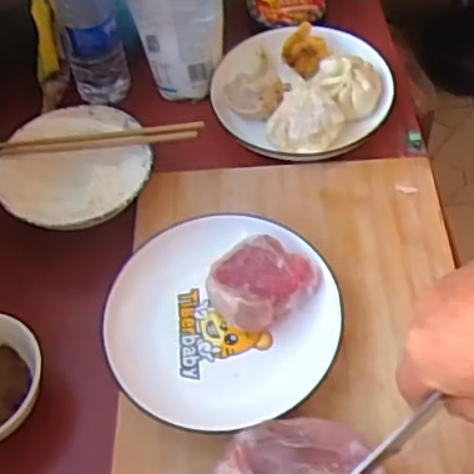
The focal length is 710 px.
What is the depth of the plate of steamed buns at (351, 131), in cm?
80.8
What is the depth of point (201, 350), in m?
0.594
